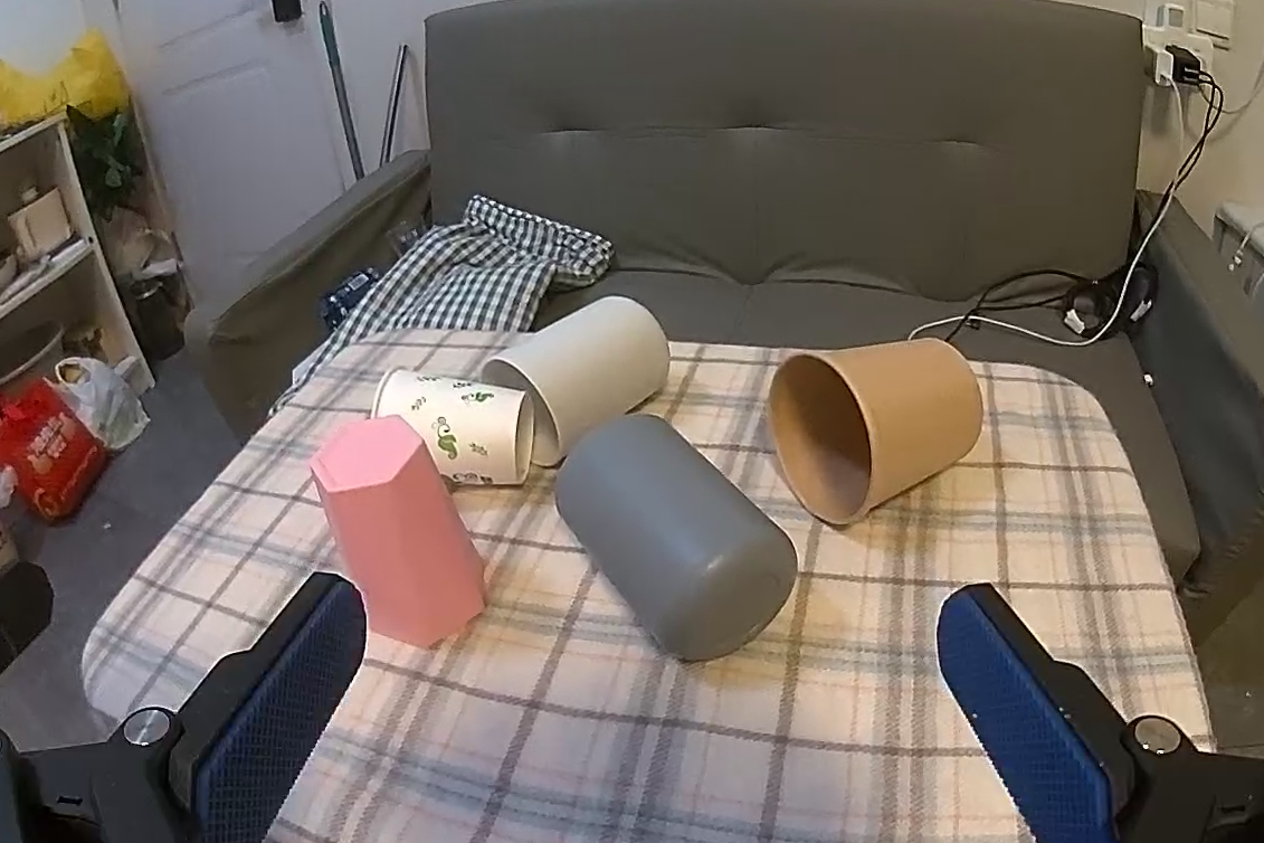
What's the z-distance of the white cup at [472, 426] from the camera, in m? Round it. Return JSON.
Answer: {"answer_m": 0.36}
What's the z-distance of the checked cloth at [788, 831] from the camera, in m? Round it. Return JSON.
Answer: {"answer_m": 0.21}
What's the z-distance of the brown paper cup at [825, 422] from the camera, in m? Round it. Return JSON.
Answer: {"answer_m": 0.38}
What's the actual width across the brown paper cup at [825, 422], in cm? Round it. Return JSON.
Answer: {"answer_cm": 7}
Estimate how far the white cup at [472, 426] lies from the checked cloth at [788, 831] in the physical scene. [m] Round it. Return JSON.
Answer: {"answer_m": 0.25}
